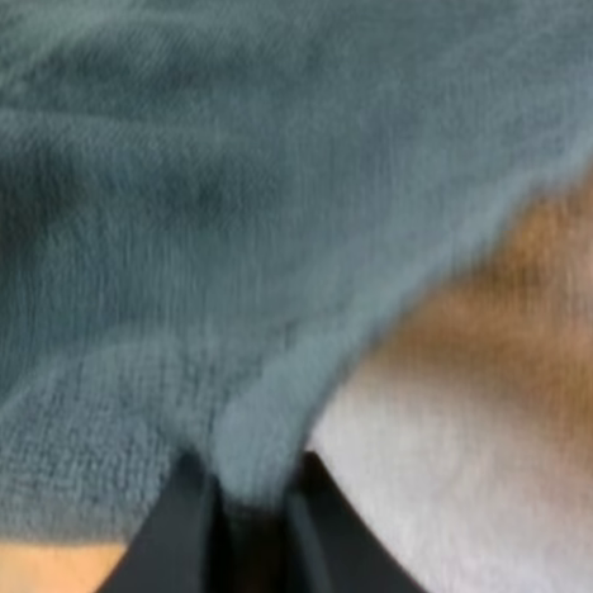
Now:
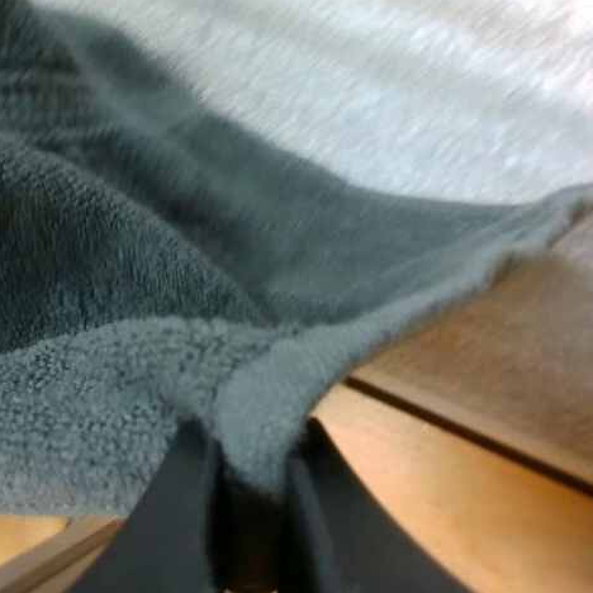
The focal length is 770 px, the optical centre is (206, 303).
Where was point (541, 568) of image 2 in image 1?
out of view
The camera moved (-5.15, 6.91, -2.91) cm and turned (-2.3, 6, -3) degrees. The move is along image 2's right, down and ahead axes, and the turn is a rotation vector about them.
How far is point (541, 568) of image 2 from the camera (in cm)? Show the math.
Same point in image 1: out of view, so can't triangulate
Depth by eye ≈ 34.8 cm
